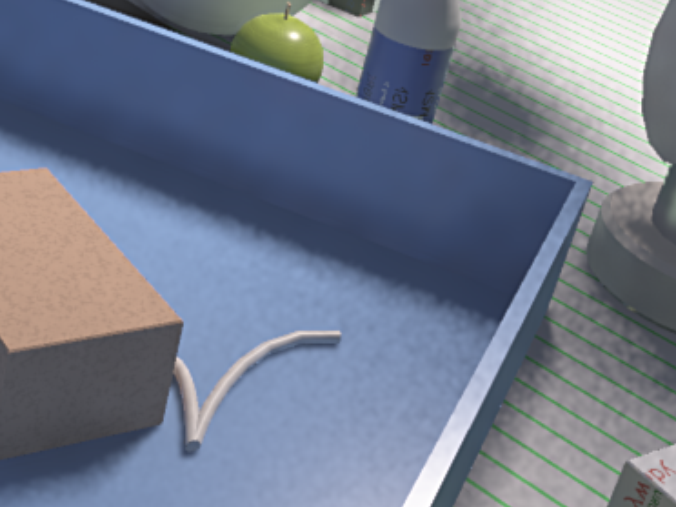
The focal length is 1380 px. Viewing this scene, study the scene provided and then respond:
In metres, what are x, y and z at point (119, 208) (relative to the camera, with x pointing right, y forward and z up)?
(-0.113, 0.707, 0.023)

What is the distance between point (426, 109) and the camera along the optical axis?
2.652 ft

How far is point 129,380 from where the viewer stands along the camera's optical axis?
53.7 cm

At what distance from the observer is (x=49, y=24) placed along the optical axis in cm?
75.2

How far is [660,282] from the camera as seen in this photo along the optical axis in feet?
2.381

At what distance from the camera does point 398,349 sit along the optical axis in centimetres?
65.2

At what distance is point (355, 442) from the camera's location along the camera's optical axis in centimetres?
58.2

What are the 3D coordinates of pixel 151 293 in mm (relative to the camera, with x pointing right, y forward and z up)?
(-74, 548, -16)

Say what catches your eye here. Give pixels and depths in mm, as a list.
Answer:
- bottle (415, 31): 779 mm

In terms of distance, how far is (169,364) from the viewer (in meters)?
0.545

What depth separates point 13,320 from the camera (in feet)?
1.673
